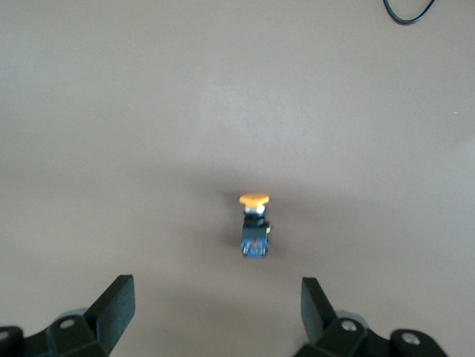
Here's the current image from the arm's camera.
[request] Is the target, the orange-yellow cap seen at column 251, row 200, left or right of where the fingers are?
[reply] To bring the tool in line with the orange-yellow cap seen at column 251, row 200, nudge it right.
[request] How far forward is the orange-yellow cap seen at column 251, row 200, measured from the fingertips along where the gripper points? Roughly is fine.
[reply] Projected onto the approach axis, the distance from the fingertips to the orange-yellow cap seen at column 251, row 200 comes to 0.21m.
